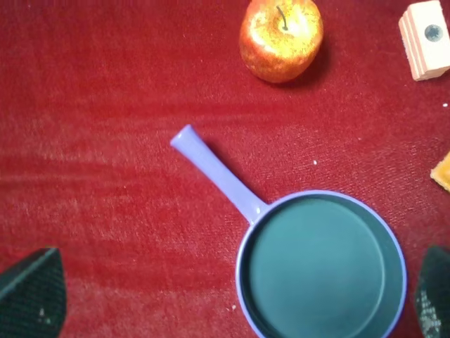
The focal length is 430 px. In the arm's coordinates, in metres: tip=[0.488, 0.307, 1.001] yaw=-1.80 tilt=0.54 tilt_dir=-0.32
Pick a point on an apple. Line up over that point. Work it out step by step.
Apple: at (282, 31)
Spot straight below the gripper: (215, 243)
Error right in the image ~ 0.056 m
Error up in the image ~ 0.181 m
Image right, in the arm's axes = (cos(yaw), sin(yaw)) = (cos(-1.80), sin(-1.80)) = (-0.227, -0.974)
Image up, in the arm's axes = (-sin(yaw), cos(yaw)) = (0.974, -0.227)
Move = error right * image right + error up * image up = 0.056 * (-0.227, -0.974) + 0.181 * (0.974, -0.227) = (0.164, -0.096) m
Target = tip + move = (0.488, 0.307) + (0.164, -0.096) = (0.652, 0.211) m
Distance to move = sqrt(0.164**2 + (-0.096)**2) = 0.190 m
Lined up to begin with (within 0.02 m)? 0.190 >= 0.02, so no
